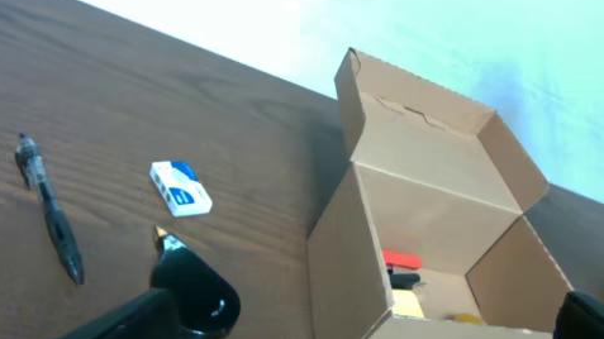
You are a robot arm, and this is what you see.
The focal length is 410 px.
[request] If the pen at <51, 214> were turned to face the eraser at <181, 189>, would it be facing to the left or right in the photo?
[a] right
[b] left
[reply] a
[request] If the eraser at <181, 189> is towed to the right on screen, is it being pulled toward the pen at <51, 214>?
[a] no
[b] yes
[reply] a
